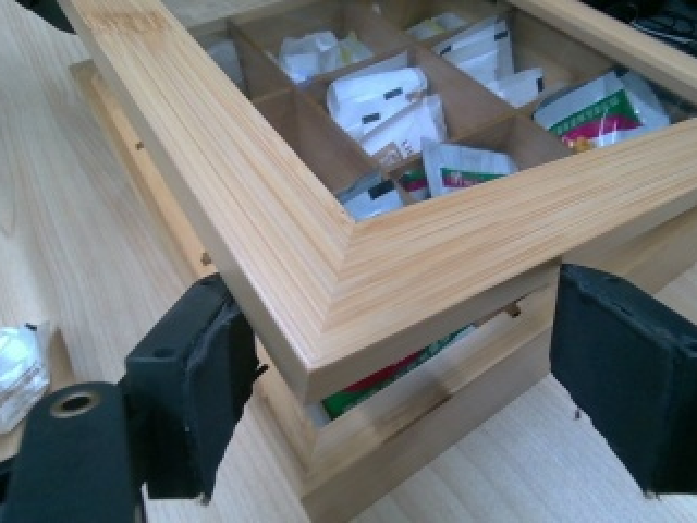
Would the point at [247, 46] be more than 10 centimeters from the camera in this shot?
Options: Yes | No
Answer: Yes
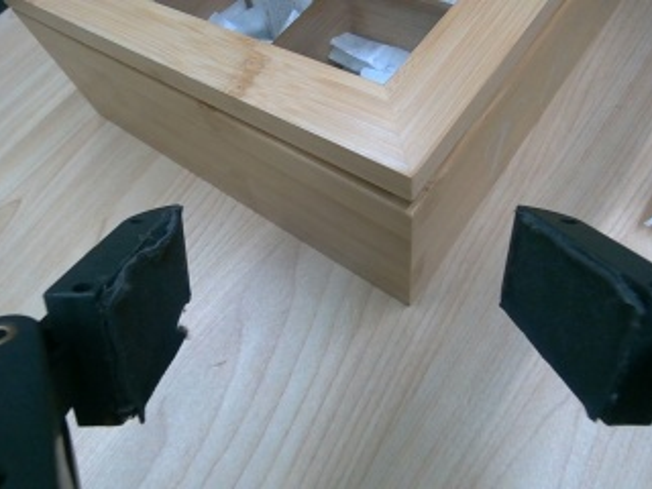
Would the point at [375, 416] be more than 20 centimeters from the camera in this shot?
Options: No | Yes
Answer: No
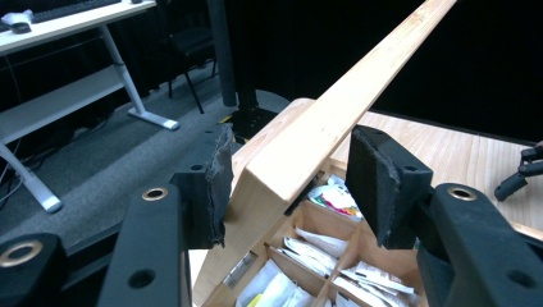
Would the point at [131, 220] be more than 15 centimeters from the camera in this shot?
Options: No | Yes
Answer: No
